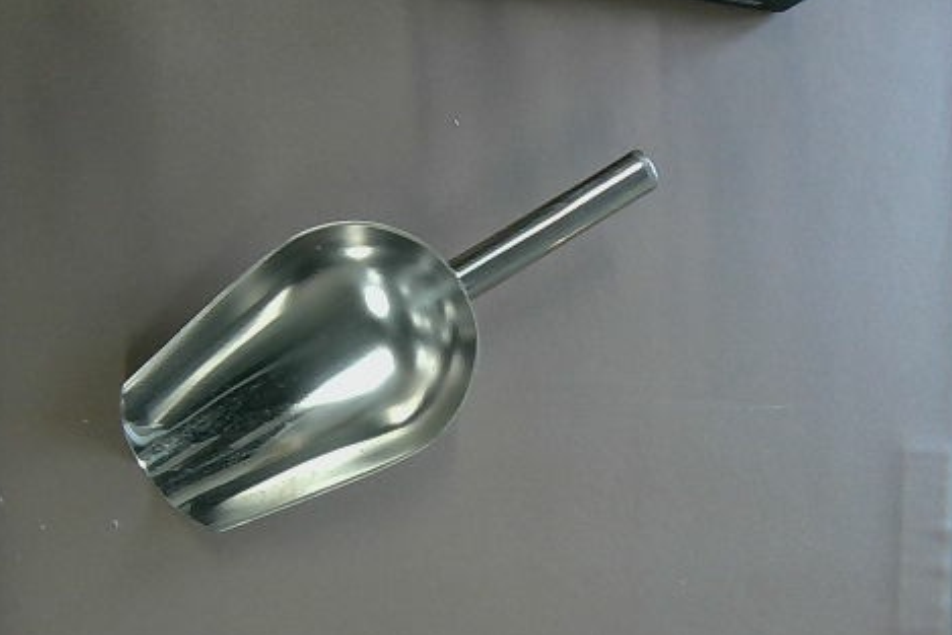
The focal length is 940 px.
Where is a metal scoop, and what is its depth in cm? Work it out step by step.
Location: (325, 364)
Opposite edges: (331, 225), (459, 402)
Span in pixels = √((459 - 331)² + (402 - 225)²) = 218 px
Physical span ≈ 8.8 cm
Distance = focal length · physical span / span in pixels = 940 · 8.8 / 218 = 37.9 cm
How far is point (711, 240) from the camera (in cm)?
46.1
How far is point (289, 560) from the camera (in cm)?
40.4
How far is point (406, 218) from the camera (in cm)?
41.9
